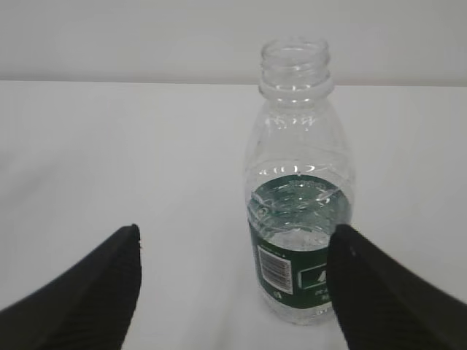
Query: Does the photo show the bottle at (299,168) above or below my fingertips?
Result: above
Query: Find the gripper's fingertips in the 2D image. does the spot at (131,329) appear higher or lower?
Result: lower
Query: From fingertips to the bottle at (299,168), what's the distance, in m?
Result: 0.068
